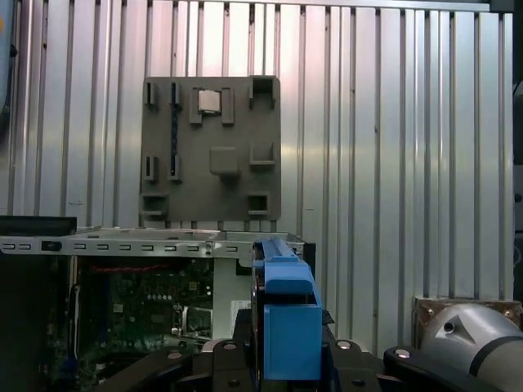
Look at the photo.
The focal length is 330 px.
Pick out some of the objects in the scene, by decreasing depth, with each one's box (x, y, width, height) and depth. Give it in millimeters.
gray plastic fixture board: [141, 76, 140, 145], 489 mm
green circuit board: [48, 259, 165, 132], 466 mm
silver metal cylinder: [421, 304, 102, 87], 414 mm

